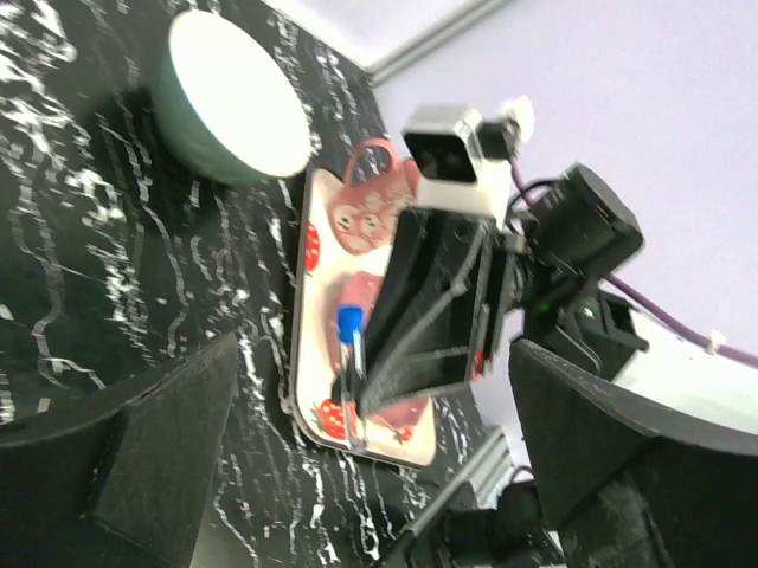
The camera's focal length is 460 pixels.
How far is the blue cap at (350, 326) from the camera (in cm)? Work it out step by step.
Actual size ≈ 1.8 cm
Edges: (350, 305), (350, 343)
Apparent size = 343 − 305 = 38 px
Depth = focal length × actual size ÷ apparent size = 460 × 1.8 ÷ 38 = 21.8 cm
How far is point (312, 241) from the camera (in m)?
0.54
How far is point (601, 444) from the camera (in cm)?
8.8
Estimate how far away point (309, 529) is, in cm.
40.6
